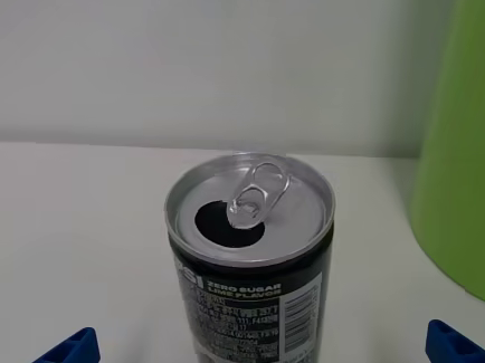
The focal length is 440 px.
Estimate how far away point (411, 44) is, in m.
0.29
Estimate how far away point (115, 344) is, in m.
0.22
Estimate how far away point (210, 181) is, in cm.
14.5
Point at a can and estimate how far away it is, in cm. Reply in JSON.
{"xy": [251, 289], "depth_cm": 12.2}
